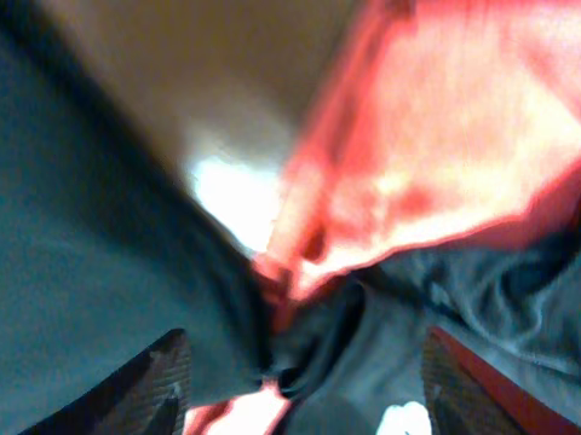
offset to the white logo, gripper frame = right: 41mm / down: 73mm / forward: 43mm
